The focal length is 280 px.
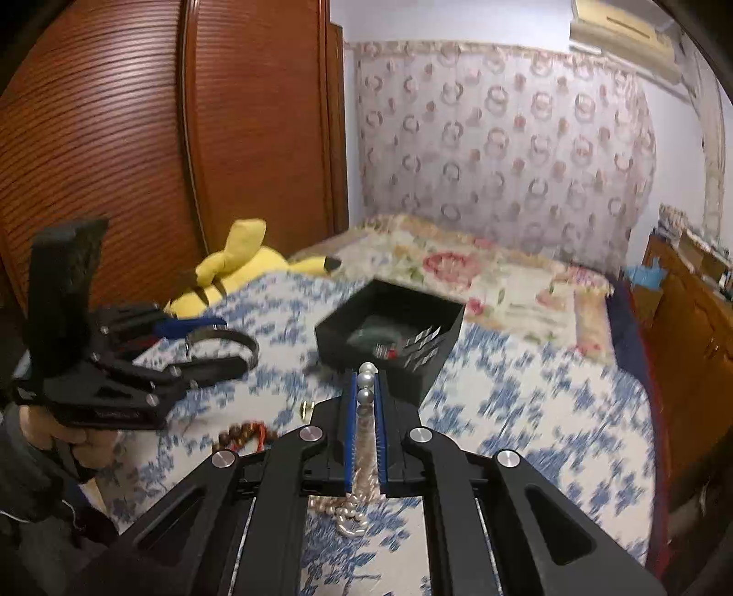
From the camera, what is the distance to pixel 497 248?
1270 mm

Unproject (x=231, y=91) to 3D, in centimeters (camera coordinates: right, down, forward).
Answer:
(-46.5, -75.5, 67.8)

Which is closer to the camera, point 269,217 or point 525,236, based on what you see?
point 269,217

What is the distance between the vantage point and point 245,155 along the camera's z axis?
33.86 inches

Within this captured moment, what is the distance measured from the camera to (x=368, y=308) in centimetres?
38.2

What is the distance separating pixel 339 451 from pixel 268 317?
366 millimetres

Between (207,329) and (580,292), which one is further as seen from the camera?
(580,292)

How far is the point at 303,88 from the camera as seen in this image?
94.4 cm

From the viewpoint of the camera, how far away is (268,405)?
0.280 meters

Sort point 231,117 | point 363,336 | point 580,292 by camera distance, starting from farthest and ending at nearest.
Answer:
point 580,292 > point 231,117 > point 363,336

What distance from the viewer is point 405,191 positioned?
2.098 meters

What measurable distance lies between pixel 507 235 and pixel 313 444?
2.153 metres

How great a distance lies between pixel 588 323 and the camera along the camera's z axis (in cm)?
78.3

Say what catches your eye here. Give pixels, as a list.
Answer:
- box [390,349]
- pearl necklace [365,381]
- wooden wardrobe [138,138]

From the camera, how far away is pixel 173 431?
240 millimetres

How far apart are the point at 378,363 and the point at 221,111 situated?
0.975 meters

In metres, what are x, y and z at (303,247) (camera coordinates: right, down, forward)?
(-0.293, -0.296, 1.313)

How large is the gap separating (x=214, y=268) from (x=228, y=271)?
2.15 inches
